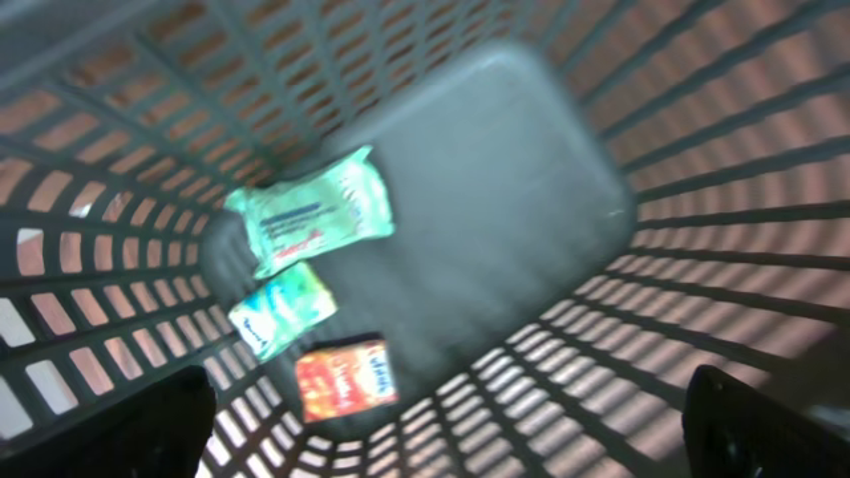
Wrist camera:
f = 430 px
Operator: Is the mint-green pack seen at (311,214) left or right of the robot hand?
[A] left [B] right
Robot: [A]
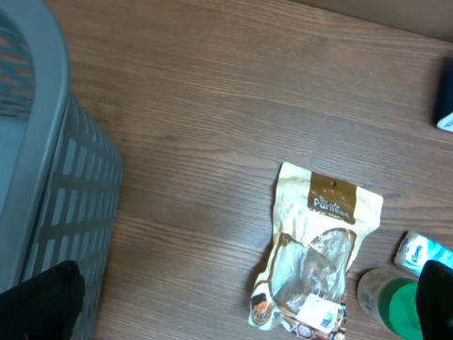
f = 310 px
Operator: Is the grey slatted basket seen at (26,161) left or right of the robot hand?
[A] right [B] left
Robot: [B]
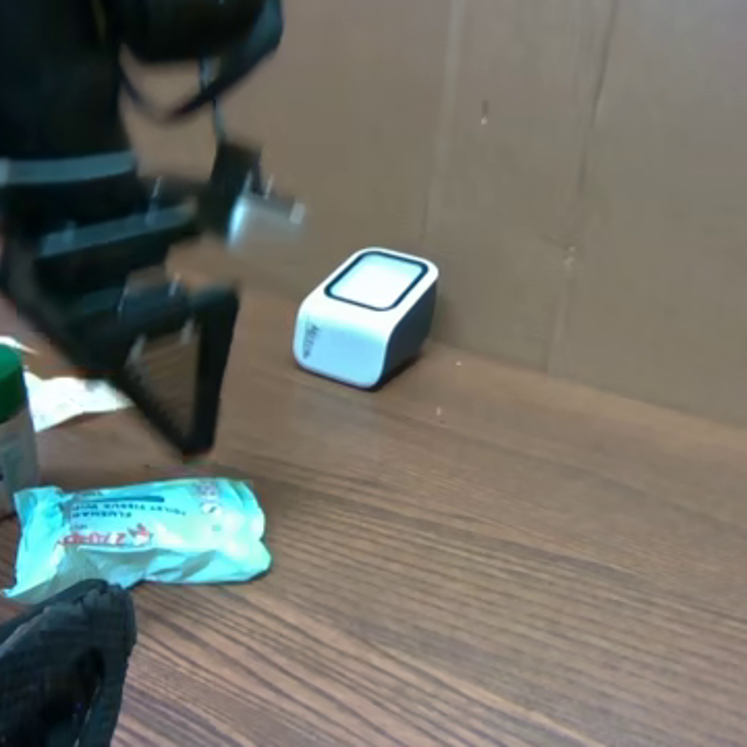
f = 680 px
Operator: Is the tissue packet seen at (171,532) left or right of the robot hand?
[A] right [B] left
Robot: [B]
